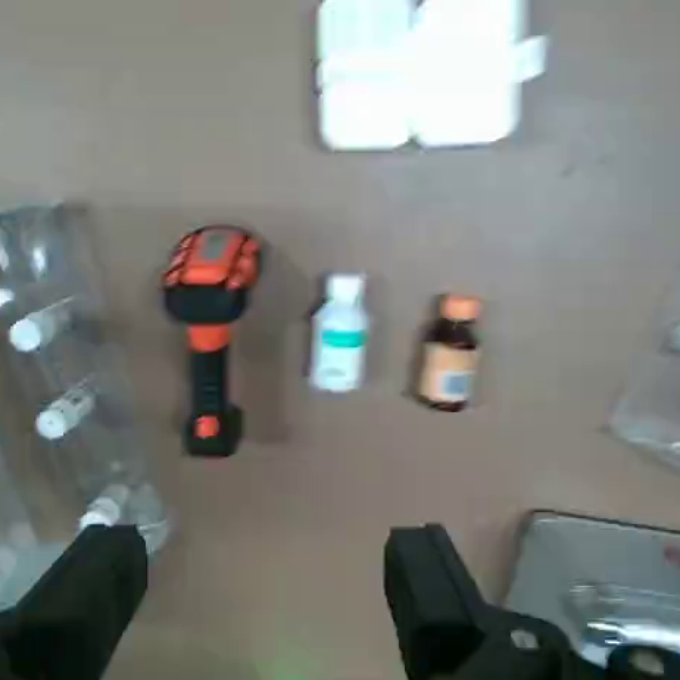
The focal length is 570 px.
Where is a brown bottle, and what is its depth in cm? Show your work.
Position in the image: (451, 342)
Endpoints: (441, 410), (458, 298)
Span in pixels = √((458 − 441)² + (410 − 298)²) = 113 px
Actual span ≈ 10.1 cm
Distance = focal length × actual span / span in pixels = 570 × 10.1 / 113 = 50.9 cm
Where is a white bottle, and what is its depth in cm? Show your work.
Position in the image: (339, 337)
Endpoints: (337, 391), (344, 275)
Span in pixels = √((344 − 337)² + (391 − 275)²) = 116 px
Actual span ≈ 10.3 cm
Distance = focal length × actual span / span in pixels = 570 × 10.3 / 116 = 50.6 cm
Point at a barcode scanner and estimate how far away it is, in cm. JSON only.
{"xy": [212, 273], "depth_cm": 42.9}
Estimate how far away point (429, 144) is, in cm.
47.4
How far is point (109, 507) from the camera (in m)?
0.576
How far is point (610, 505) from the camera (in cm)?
57.1
